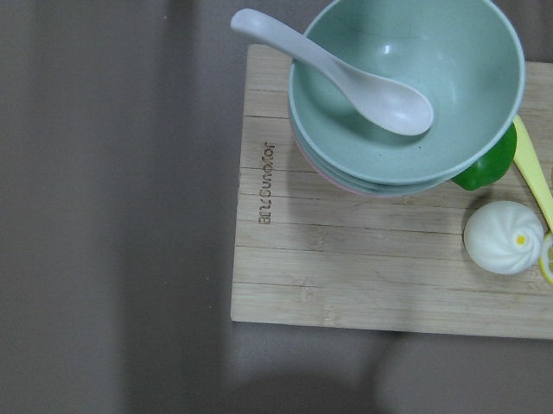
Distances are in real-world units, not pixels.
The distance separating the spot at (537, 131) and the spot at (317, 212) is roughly 21cm.
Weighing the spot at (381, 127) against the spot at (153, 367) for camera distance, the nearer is the spot at (381, 127).
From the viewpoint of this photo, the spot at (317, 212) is 35cm away.
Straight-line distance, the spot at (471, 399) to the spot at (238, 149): 30cm.
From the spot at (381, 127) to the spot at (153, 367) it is 28cm.
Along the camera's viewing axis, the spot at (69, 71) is 36cm out.
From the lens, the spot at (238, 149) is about 36cm away.
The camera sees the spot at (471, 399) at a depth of 35cm.
